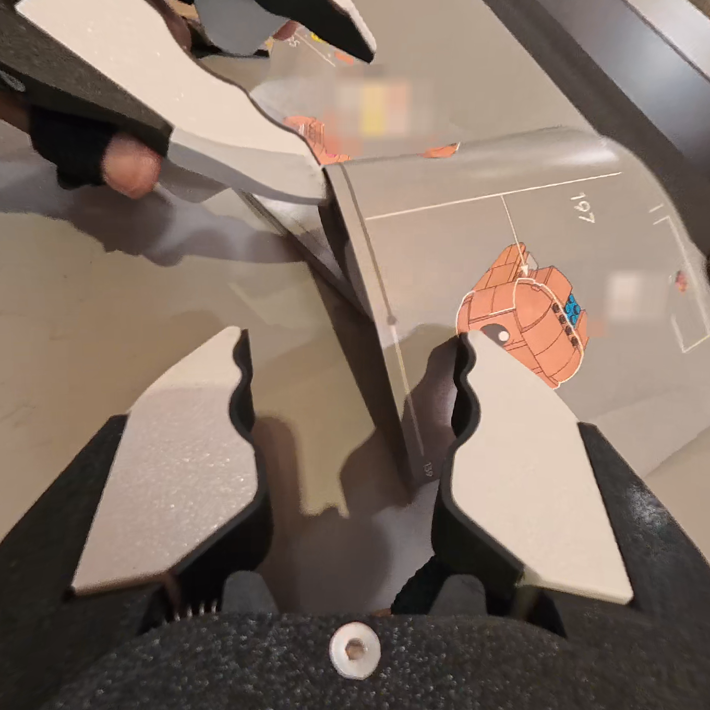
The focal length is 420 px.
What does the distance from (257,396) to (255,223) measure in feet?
0.30

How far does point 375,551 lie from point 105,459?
0.10m

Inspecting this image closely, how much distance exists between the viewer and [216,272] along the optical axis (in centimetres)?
19.1

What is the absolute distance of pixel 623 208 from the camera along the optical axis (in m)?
0.17

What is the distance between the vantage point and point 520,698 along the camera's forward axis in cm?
4.6

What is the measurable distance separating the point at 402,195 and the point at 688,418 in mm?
154

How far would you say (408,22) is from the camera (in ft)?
0.98

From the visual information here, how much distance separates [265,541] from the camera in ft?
0.25

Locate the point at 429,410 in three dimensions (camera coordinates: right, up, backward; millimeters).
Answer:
(25, -19, -143)

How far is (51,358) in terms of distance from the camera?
0.17 m

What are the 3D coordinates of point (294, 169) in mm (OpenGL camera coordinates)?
(-20, 60, -137)

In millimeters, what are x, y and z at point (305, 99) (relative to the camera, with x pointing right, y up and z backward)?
(-29, 148, -245)

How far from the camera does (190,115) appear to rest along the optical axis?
0.12 meters

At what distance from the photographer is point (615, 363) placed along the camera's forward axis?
16.5cm

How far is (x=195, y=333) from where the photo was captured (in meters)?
0.18

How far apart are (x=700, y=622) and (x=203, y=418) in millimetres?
89
